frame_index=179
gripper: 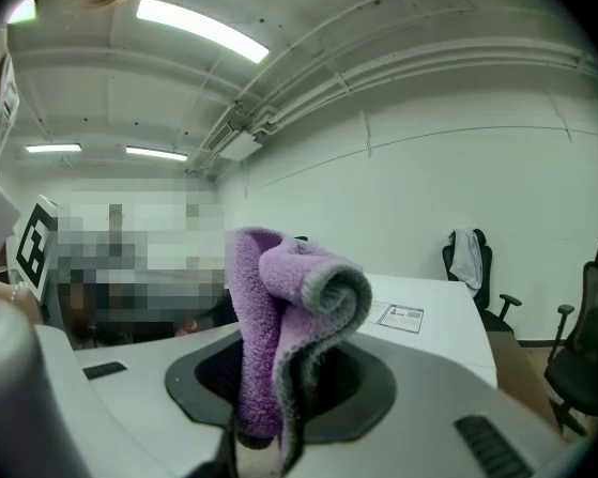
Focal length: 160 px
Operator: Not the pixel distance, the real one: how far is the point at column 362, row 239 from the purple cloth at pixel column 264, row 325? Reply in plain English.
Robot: Around 1.95 m.
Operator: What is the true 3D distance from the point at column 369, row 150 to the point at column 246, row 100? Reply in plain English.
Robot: I'd say 2.06 m.
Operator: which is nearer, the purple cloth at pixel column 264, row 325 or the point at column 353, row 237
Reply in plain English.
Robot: Pretty sure it's the purple cloth at pixel column 264, row 325.
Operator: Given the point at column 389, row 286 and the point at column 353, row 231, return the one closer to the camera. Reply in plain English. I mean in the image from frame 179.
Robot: The point at column 389, row 286 sits closer.
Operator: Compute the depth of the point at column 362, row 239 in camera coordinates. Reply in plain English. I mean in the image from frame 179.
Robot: Approximately 1.85 m.
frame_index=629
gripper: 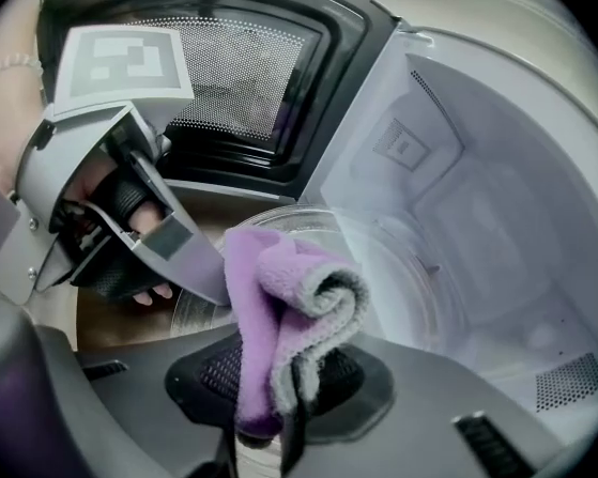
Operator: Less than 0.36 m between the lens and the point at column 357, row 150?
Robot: yep
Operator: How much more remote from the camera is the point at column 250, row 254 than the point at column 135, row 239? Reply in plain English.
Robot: 0.05 m, approximately.
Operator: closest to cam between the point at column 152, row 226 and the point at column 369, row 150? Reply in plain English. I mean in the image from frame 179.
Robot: The point at column 369, row 150 is nearer the lens.
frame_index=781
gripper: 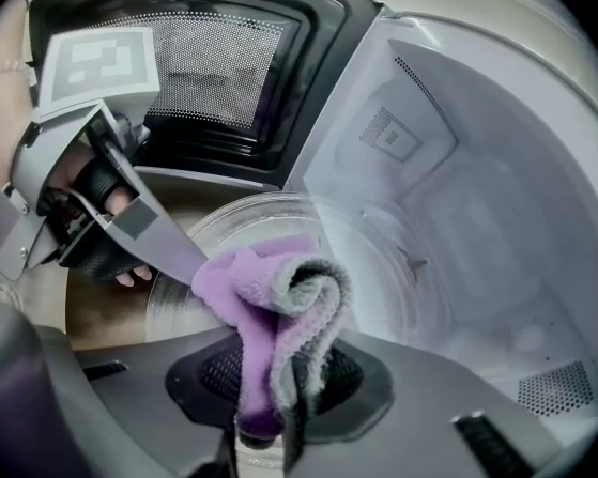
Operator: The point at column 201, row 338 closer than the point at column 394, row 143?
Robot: yep
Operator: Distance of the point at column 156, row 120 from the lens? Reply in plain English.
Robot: It's roughly 0.12 m from the lens.
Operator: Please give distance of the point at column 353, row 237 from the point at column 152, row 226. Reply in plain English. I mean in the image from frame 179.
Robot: Just about 4.50 m.
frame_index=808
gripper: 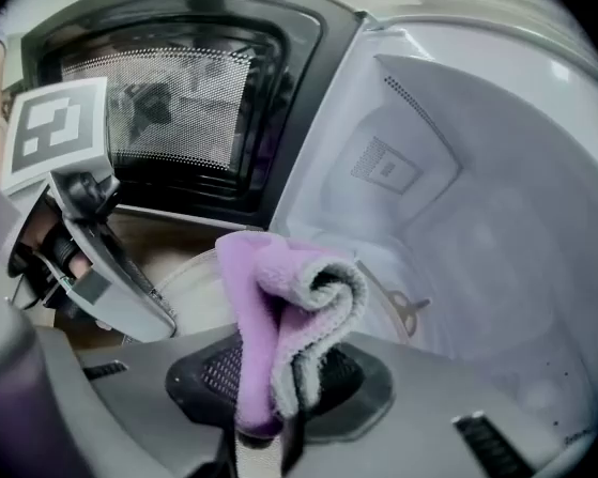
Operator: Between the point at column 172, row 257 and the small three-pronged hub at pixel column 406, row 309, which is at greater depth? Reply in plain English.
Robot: That's the small three-pronged hub at pixel column 406, row 309.
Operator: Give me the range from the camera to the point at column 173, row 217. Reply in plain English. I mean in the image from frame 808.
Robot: 0.18 m, roughly.
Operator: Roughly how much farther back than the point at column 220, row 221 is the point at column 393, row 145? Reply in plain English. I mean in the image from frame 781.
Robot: About 0.08 m further away.
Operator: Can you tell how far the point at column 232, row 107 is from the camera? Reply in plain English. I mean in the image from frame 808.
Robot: The depth is 0.11 m.
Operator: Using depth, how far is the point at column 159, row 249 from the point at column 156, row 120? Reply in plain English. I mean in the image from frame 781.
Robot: About 0.16 m apart.
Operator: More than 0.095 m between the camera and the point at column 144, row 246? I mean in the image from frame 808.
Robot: yep
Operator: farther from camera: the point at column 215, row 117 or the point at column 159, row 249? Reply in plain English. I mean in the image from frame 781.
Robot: That would be the point at column 215, row 117.
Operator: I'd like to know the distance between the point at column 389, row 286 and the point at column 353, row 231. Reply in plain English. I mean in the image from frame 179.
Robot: approx 1.72 m
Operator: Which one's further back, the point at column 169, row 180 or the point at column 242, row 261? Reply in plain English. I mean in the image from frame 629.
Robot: The point at column 169, row 180 is the farther one.
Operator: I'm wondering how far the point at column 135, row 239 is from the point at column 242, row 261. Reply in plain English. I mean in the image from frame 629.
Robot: I'd say 0.06 m.
